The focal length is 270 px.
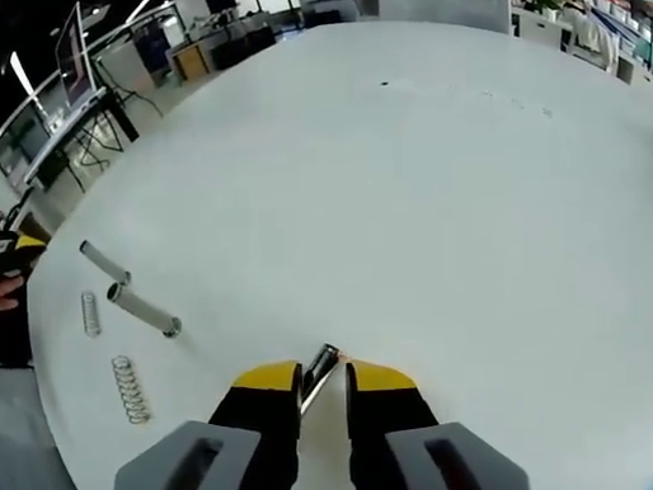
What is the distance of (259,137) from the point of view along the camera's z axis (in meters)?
0.283

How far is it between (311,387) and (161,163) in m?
0.361

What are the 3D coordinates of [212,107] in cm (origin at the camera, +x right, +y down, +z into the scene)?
(-20.1, -24.9, 40.7)

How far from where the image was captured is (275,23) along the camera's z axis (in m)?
3.561

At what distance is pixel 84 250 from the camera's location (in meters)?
0.153

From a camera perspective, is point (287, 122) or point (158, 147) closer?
point (287, 122)

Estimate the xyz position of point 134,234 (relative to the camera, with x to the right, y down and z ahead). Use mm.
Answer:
(-209, -12, 239)

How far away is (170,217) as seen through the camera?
23.5 cm

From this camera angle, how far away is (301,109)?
304 mm

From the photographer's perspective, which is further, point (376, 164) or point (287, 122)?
point (287, 122)

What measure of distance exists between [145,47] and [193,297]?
17.633 ft

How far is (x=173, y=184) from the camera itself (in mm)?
273

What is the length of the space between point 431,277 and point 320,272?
66mm

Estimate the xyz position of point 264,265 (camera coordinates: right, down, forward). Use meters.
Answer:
(-0.041, 0.014, 0.175)

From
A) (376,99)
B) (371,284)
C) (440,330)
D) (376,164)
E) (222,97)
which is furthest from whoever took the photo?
(222,97)

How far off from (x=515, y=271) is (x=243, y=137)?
303 mm

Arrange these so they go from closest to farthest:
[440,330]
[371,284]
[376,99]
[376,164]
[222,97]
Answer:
[440,330] < [371,284] < [376,164] < [376,99] < [222,97]

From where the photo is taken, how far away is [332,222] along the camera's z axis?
7.24 inches

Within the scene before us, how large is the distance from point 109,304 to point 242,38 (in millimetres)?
4826

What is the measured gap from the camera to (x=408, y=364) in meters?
0.120

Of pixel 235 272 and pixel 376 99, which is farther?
pixel 376 99

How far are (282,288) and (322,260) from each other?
0.030 metres

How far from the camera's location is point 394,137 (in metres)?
0.229
